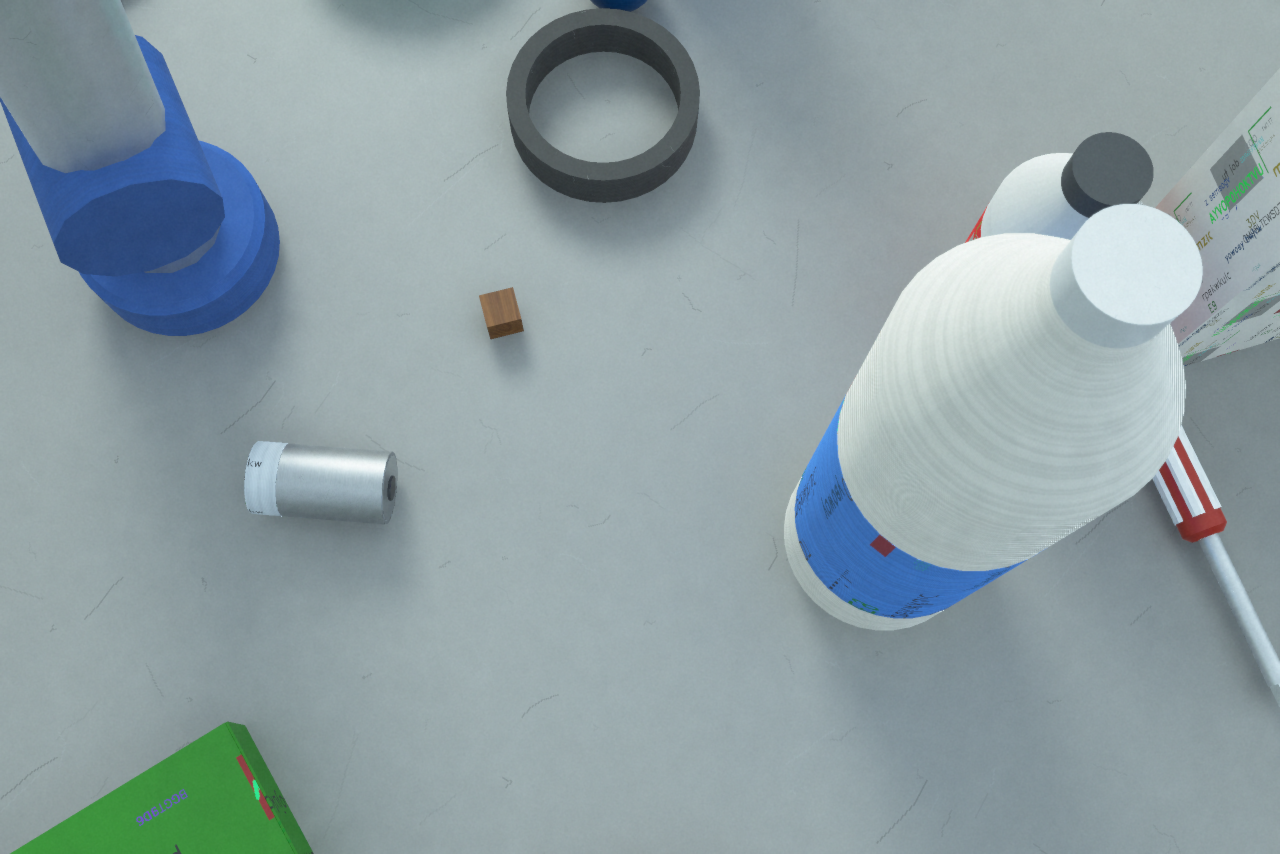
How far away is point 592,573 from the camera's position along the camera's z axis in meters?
0.59

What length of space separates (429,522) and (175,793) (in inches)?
6.13

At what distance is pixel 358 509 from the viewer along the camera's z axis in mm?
567

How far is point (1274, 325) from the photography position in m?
0.59

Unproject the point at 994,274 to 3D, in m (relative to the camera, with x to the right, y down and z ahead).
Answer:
(0.094, -0.040, 0.341)

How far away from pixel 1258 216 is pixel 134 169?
1.404 ft

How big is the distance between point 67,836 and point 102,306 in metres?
0.24

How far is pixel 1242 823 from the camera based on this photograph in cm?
56.0

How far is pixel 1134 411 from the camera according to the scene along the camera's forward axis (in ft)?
1.09

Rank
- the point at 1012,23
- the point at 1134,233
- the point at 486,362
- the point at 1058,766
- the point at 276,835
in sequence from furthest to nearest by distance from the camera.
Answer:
the point at 1012,23 → the point at 486,362 → the point at 1058,766 → the point at 276,835 → the point at 1134,233

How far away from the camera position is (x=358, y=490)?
56.4 cm

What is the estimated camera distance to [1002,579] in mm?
589

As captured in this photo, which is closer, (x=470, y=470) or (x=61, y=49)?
(x=61, y=49)

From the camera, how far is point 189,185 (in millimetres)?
513

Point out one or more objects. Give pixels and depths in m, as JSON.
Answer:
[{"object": "battery", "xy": [321, 482], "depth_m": 0.564}]

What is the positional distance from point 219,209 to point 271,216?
0.08m

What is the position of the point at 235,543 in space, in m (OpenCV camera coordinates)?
(-0.185, 0.053, 0.589)

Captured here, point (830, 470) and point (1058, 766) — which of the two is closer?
point (830, 470)
